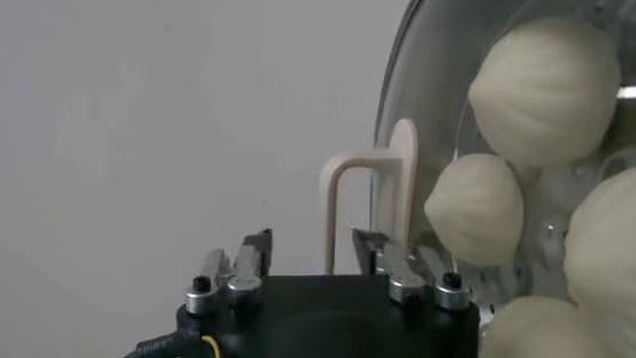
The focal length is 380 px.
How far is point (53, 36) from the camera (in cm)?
48.2
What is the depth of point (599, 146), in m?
0.182
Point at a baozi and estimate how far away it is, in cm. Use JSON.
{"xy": [474, 200], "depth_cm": 23.8}
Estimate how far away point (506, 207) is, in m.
0.230
